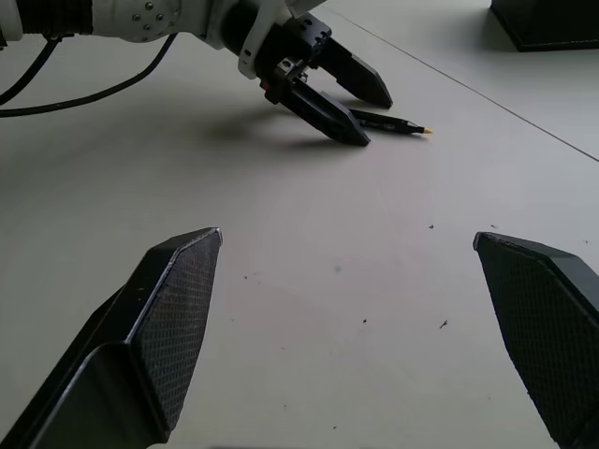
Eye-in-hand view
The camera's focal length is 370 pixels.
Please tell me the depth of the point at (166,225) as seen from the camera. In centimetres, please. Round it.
The point at (166,225) lies at roughly 24 centimetres from the camera.
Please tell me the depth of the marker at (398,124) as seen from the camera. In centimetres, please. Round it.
The marker at (398,124) lies at roughly 29 centimetres from the camera.
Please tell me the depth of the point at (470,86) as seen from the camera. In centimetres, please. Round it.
The point at (470,86) lies at roughly 33 centimetres from the camera.
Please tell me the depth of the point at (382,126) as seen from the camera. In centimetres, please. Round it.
The point at (382,126) lies at roughly 30 centimetres from the camera.
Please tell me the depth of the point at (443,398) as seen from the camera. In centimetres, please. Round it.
The point at (443,398) lies at roughly 16 centimetres from the camera.
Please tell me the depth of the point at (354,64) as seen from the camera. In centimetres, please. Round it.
The point at (354,64) lies at roughly 30 centimetres from the camera.
